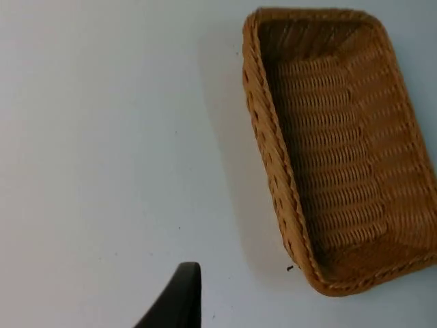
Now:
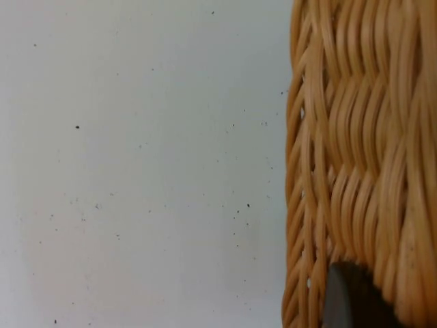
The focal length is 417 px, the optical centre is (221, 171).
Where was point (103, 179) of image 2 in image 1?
[201, 153]
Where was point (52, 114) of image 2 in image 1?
[174, 124]
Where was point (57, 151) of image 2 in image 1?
[179, 141]
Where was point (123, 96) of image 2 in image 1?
[204, 113]
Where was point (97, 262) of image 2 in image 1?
[205, 195]
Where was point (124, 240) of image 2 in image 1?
[217, 184]
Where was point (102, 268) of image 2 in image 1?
[209, 199]
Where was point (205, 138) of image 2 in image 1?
[249, 130]
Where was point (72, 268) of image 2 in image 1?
[194, 198]
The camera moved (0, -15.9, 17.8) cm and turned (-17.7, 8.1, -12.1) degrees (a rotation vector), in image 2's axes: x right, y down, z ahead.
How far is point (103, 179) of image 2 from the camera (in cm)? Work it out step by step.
Same point in image 1: (201, 153)
Lens distortion: small
With the camera's turn undone = (201, 153) rotated by (17.7, -8.1, 12.1) degrees = (157, 6)
Disparity in y = 6 - 179 = -173 px
Pixels from centre = 6 - 171 = -165 px
Depth = (focal length * move down - pixels from centre * move ahead) / disparity = (417 * (-15.9) - (-165) * 17.8) / (-173) = (-6630.3 - (-2937)) / (-173) = -3693.3 / (-173) = 21.3 cm
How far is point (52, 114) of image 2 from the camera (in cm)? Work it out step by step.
Same point in image 1: (174, 124)
Lens distortion: small
With the camera's turn undone = (174, 124) rotated by (17.7, -8.1, 12.1) degrees = (133, -35)
Disparity in y = -35 - 114 = -149 px
Pixels from centre = -35 - 171 = -206 px
Depth = (focal length * move down - pixels from centre * move ahead) / disparity = (417 * (-15.9) - (-206) * 17.8) / (-149) = (-6630.3 - (-3666.8)) / (-149) = -2963.5 / (-149) = 19.9 cm
